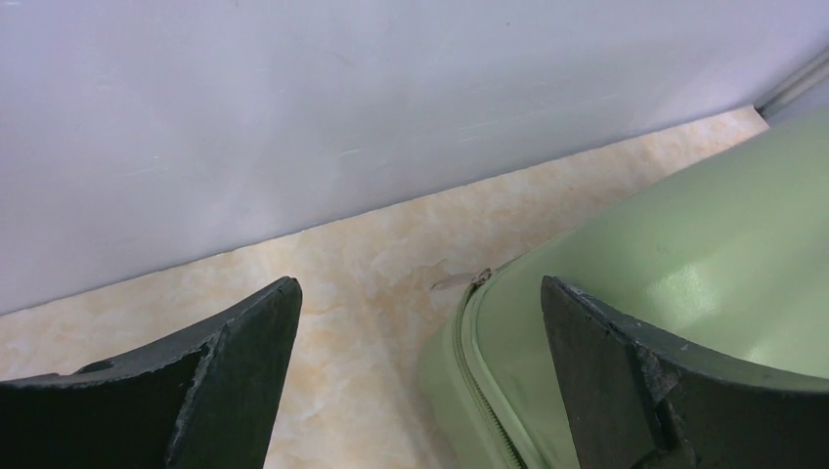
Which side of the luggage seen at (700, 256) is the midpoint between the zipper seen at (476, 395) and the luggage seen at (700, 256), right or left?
left
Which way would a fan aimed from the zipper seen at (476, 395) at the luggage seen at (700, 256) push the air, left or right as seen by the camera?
right
